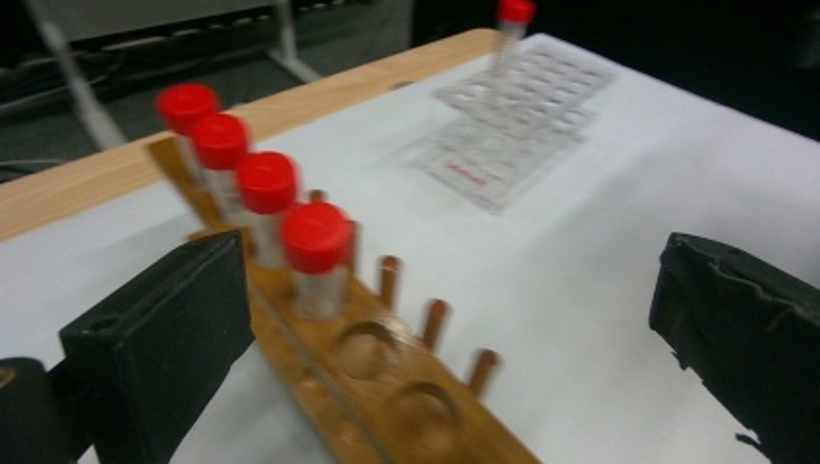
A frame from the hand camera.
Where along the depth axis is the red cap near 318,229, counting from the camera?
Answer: 123mm
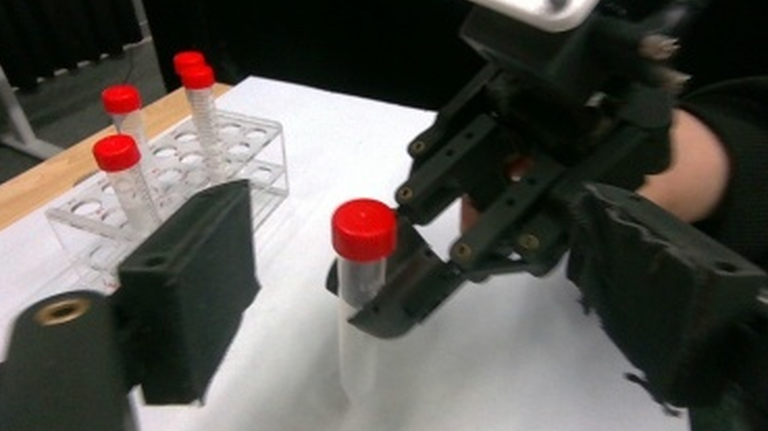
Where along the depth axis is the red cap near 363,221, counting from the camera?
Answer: 147mm
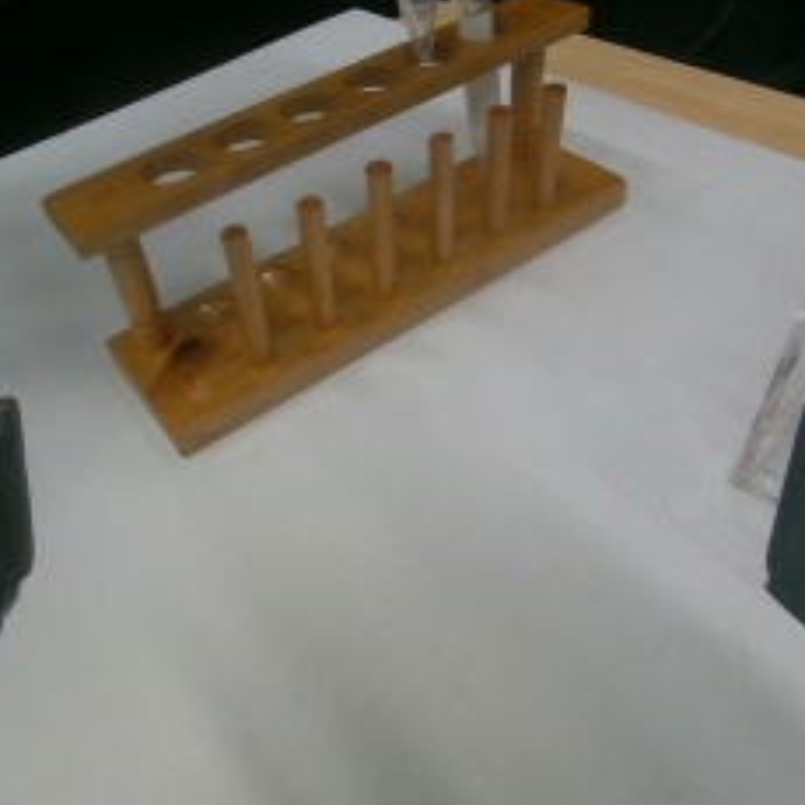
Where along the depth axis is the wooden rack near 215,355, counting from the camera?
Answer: 304mm
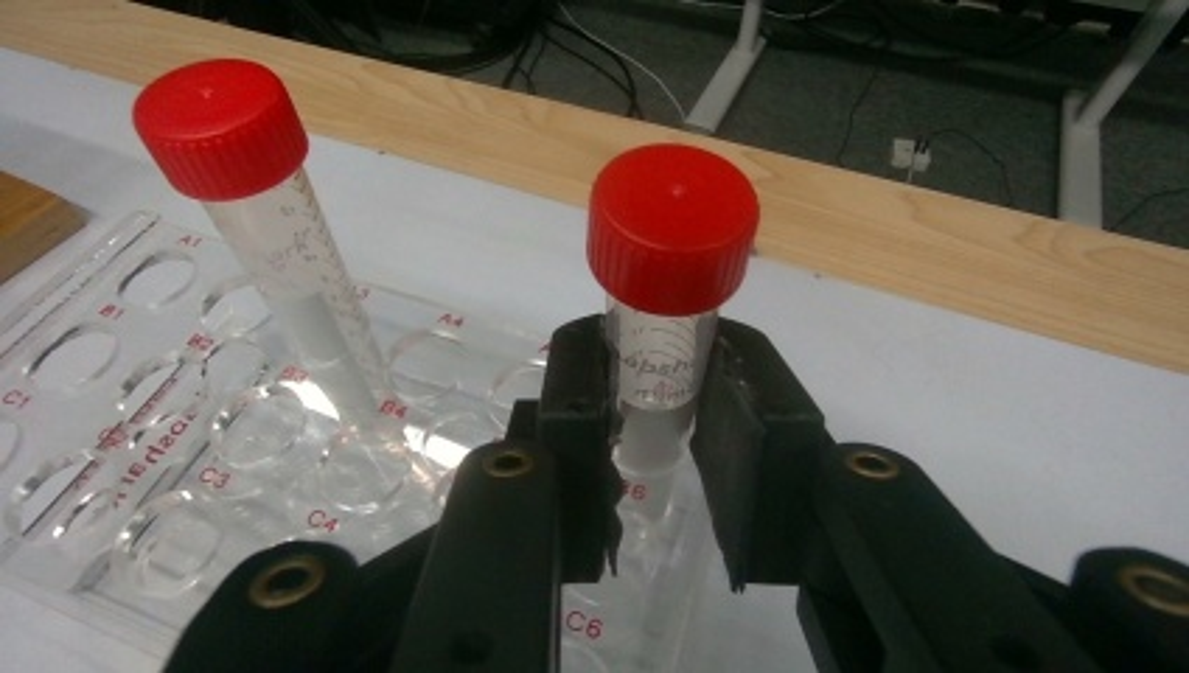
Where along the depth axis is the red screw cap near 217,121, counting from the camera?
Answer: 84mm
